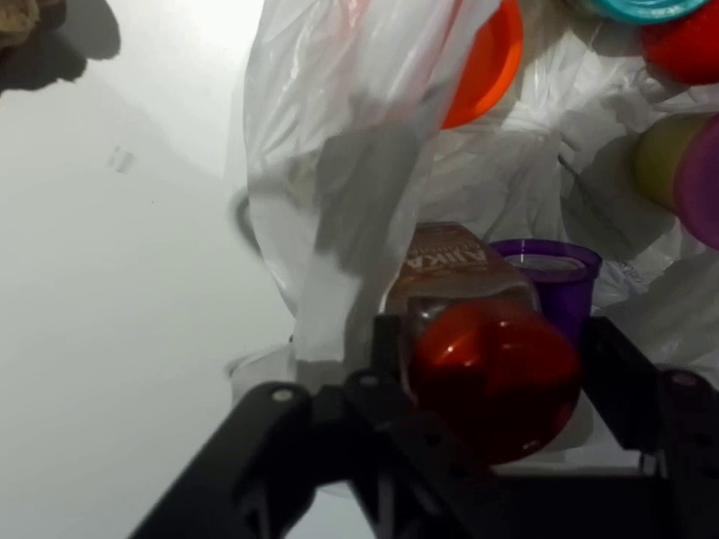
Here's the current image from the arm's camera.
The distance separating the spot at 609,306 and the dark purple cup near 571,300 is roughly 0.067 m.
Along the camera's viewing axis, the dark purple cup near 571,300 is 0.186 m out.
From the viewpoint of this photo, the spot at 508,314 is 0.136 m away.
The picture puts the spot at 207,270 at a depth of 0.249 m.
